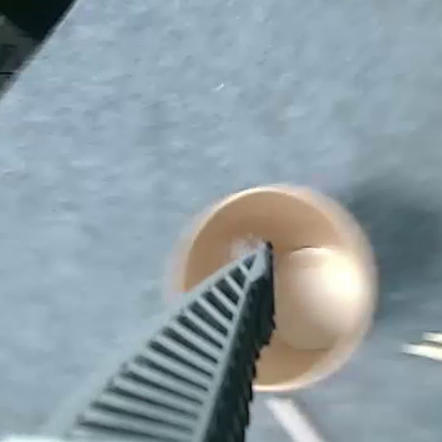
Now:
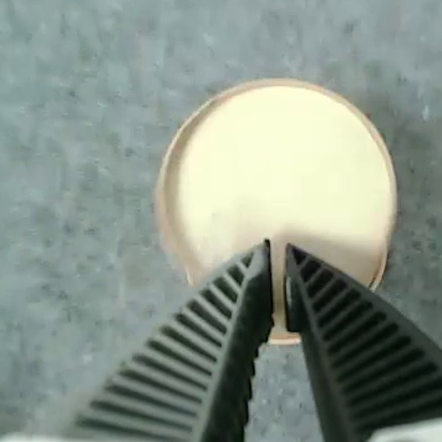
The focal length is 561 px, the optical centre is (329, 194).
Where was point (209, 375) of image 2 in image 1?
on the gripper
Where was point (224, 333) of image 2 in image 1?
on the gripper
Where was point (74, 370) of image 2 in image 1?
out of view
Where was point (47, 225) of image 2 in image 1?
out of view
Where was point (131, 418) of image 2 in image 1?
on the gripper
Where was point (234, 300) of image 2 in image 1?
on the gripper
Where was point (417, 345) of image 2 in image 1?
on the gripper
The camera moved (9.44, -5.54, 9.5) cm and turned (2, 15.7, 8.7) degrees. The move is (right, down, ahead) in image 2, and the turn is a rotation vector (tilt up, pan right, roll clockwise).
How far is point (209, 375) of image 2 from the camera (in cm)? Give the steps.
In image 1: it moves with the camera, so can't triangulate
Depth ~ 9.2 cm
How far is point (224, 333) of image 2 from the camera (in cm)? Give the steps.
In image 1: it moves with the camera, so can't triangulate
Depth ~ 10.2 cm
